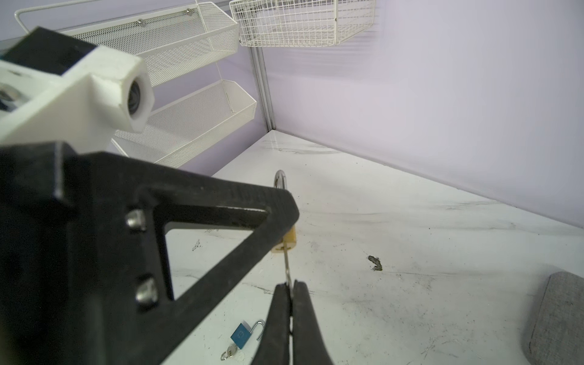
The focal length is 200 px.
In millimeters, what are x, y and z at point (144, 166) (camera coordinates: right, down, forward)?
(-50, -3, 72)

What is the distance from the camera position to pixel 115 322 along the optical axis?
51mm

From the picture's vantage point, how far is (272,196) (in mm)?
95

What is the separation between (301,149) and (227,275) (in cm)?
64.5

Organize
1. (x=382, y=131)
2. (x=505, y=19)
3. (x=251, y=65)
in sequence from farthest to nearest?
1. (x=251, y=65)
2. (x=382, y=131)
3. (x=505, y=19)

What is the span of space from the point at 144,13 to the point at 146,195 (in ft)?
1.838

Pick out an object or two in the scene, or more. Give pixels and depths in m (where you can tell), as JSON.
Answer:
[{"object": "table", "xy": [411, 236], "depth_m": 0.424}, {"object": "blue padlock", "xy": [242, 335], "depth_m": 0.337}, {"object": "key", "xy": [286, 265]}]

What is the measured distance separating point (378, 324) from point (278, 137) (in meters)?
0.606

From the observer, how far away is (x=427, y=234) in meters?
0.423

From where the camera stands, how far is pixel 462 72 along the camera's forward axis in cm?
39.4

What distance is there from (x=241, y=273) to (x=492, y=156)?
578 millimetres

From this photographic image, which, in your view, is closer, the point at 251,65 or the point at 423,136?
the point at 423,136

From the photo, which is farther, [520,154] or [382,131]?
[382,131]

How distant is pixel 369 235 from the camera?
43.9cm

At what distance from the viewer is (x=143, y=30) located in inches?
17.23

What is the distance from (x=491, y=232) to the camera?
406 mm

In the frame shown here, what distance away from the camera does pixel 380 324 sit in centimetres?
32.8

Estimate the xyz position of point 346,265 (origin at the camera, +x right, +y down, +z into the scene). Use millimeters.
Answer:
(114, 163, 402)
